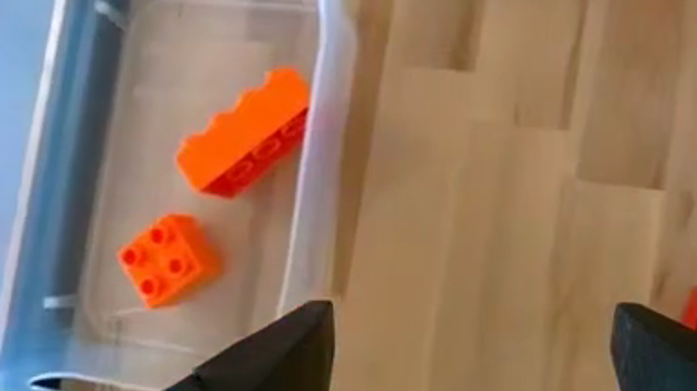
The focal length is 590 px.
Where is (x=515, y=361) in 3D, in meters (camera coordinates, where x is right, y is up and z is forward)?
(0.073, -0.073, 0.247)

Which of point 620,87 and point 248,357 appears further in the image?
point 620,87

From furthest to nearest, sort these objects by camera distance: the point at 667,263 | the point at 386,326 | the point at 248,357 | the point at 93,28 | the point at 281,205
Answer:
the point at 93,28 > the point at 281,205 > the point at 386,326 > the point at 667,263 > the point at 248,357

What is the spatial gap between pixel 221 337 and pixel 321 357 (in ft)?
0.671

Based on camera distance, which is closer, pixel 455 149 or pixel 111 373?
pixel 455 149

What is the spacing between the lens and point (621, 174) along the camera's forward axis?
24.4 centimetres

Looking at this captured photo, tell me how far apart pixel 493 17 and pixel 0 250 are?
23.8 cm

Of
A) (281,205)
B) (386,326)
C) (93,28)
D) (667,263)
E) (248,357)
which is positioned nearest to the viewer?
(248,357)

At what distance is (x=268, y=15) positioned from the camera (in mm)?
301

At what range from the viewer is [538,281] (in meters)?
0.248

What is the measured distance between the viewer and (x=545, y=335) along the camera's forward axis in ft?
0.801

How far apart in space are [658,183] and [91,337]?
0.280m

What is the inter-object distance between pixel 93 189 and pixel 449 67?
0.188m

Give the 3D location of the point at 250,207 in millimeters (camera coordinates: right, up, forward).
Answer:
(-45, -6, 290)

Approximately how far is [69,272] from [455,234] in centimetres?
19.1

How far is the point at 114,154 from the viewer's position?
31.5 cm

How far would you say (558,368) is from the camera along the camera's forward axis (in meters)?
0.241

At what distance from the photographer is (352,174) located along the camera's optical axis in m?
0.280

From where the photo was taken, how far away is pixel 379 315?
0.268 metres

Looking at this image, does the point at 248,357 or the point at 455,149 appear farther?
the point at 455,149

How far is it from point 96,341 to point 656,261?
0.884ft

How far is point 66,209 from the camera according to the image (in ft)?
1.000

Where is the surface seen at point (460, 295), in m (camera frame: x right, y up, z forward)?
(0.051, -0.045, 0.258)
